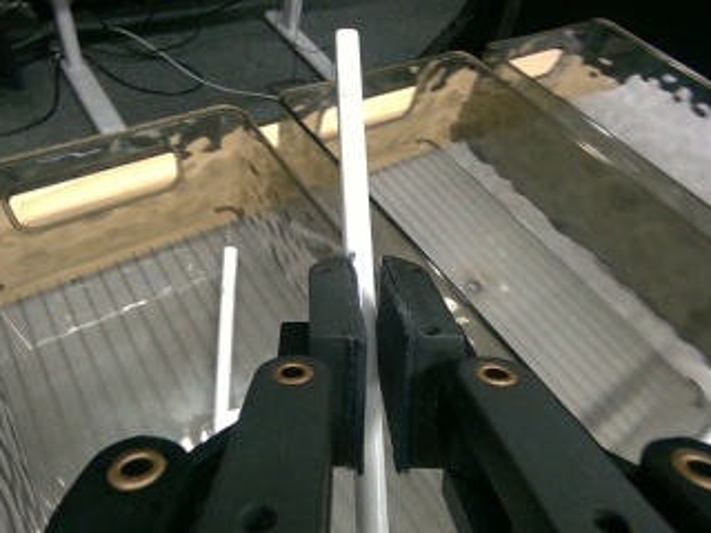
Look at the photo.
Along the viewing direction, how far away is point x=69, y=65?
51.1 inches
What depth does the camera see point x=421, y=227 at?
13.0 inches
Say the depth of point x=529, y=329.
11.7 inches
Does point x=5, y=443 lie farther from the camera than point x=125, y=21? (Y/N)
N
